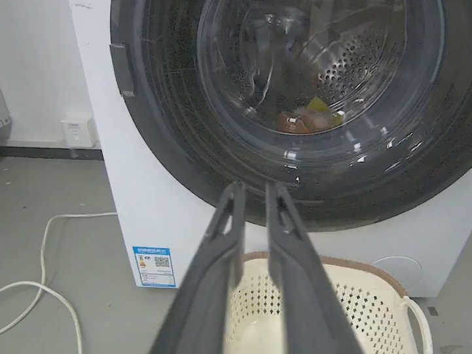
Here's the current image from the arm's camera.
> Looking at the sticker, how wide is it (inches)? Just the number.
2.7
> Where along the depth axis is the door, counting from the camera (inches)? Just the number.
17.0
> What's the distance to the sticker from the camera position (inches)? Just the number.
24.0
